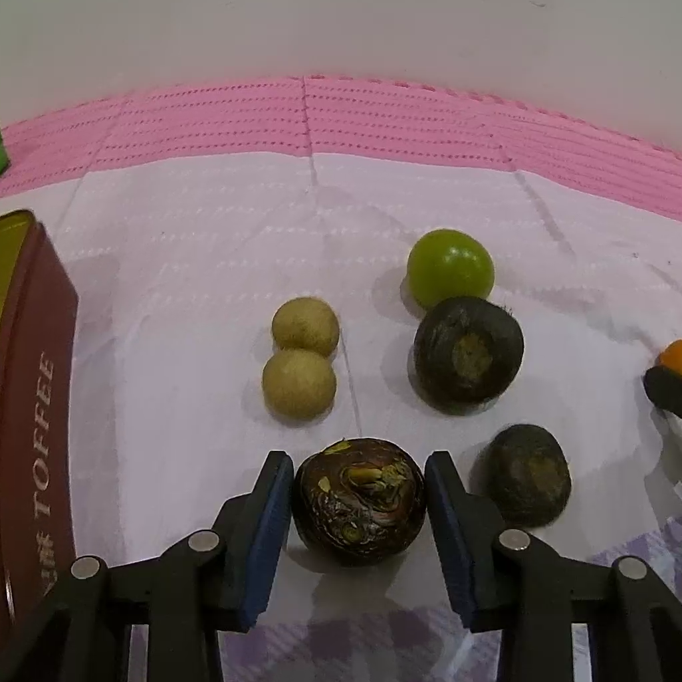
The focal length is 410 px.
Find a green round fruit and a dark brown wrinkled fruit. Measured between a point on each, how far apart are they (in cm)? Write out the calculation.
Green round fruit: pixel (449, 262), depth ≈ 15.2 cm
Dark brown wrinkled fruit: pixel (526, 469), depth ≈ 11.8 cm
Gap in the image plane ≈ 7.4 cm
Depth gap = 15.2 - 11.8 = 3.4 cm
Total distance = √(gap in the image plane² + depth gap²) = √(7.4² + 3.4²) = 8.1 cm
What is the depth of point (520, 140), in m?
0.29
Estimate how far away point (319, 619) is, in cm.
10.5
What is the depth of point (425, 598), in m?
0.11
